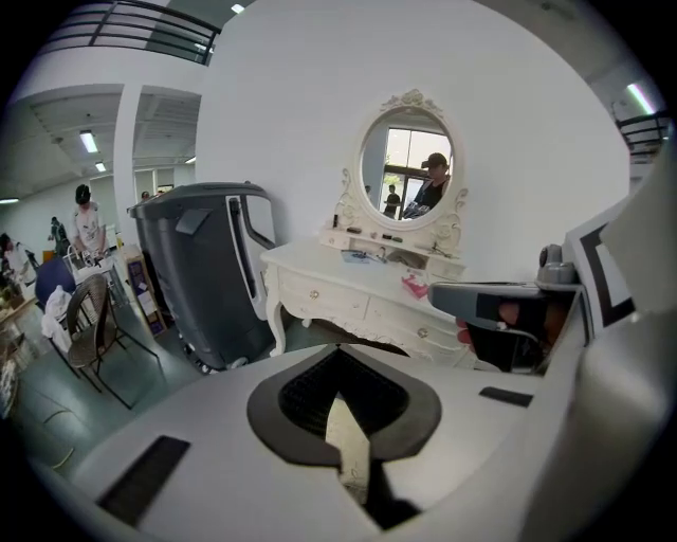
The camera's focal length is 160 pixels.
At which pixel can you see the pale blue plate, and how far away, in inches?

I'd need a view that shows the pale blue plate, and this one doesn't.

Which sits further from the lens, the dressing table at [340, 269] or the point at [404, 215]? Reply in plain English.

Out of the point at [404, 215] and the dressing table at [340, 269], the one further from the camera is the point at [404, 215].

